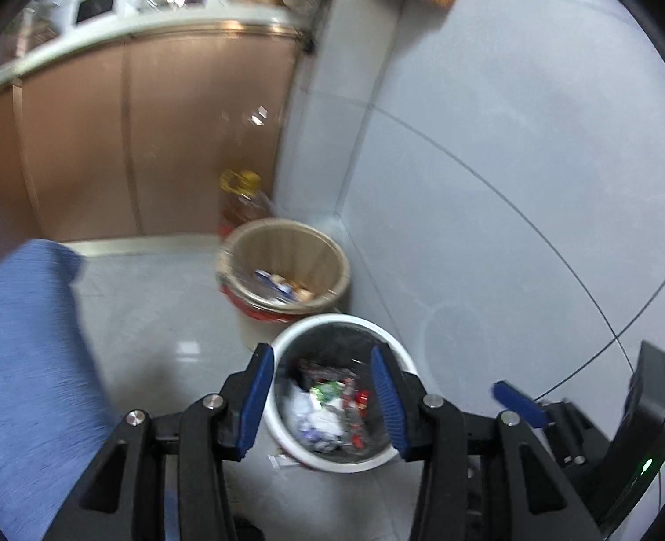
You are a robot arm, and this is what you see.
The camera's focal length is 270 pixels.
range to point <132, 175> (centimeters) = 58.8
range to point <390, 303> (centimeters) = 49.1
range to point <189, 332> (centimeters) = 66.1
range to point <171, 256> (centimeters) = 82.3
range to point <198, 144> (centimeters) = 60.7
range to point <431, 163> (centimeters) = 36.6
